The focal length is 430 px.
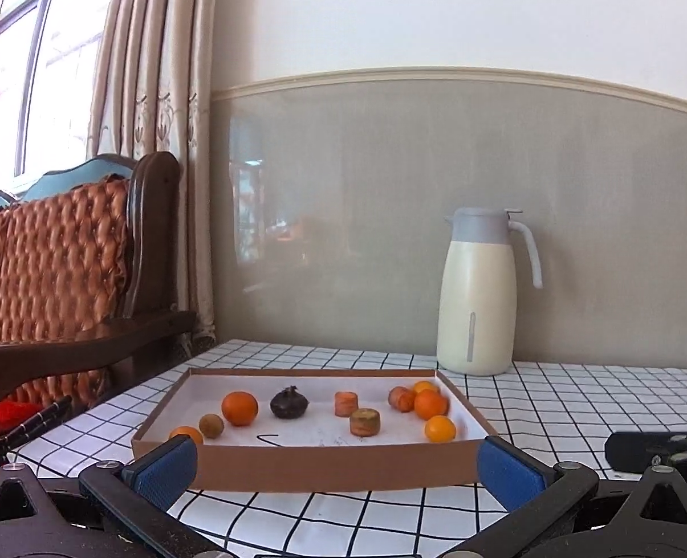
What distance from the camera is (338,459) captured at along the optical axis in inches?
13.08

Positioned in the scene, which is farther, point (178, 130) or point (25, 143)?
point (25, 143)

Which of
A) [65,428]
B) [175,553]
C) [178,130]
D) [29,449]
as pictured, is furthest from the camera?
[178,130]

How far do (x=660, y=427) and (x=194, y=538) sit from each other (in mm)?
599

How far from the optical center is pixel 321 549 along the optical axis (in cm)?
26.2

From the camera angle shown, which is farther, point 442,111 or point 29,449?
point 442,111

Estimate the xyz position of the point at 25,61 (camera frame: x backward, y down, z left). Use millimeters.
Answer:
(-1188, -935, 1248)

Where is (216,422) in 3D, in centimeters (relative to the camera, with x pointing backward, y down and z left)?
(-42.7, 15.1, 13.7)

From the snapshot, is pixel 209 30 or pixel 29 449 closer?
pixel 29 449

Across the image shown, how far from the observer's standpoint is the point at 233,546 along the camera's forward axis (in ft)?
0.858

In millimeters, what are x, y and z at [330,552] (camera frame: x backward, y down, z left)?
(-259, 193, 9)

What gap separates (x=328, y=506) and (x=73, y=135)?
1.387 m

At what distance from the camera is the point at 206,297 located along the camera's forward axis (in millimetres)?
892

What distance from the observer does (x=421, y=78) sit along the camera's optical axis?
0.787 m

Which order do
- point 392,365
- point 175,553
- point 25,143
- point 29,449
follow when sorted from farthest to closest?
point 25,143 > point 392,365 > point 29,449 > point 175,553

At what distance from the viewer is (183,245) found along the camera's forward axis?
875 millimetres

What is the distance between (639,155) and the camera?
0.688 meters

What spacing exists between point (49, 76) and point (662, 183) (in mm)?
1908

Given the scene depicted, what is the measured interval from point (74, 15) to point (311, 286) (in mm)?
1458

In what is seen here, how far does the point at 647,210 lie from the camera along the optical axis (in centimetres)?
69.3

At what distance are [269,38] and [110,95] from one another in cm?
40.1

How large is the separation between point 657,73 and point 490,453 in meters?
0.994

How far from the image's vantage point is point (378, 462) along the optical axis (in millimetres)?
335
